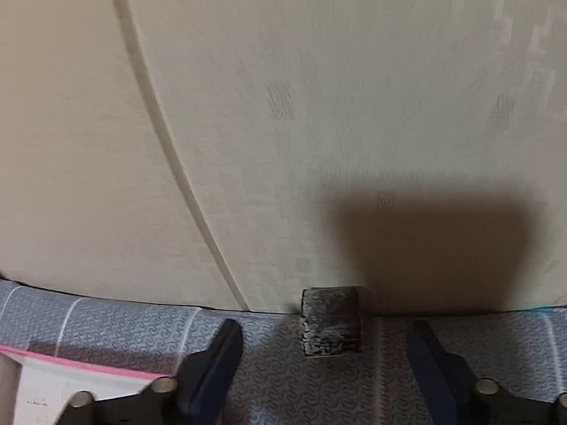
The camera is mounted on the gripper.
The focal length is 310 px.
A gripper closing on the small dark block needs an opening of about 2.6 cm.
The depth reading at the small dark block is 12.5 cm.
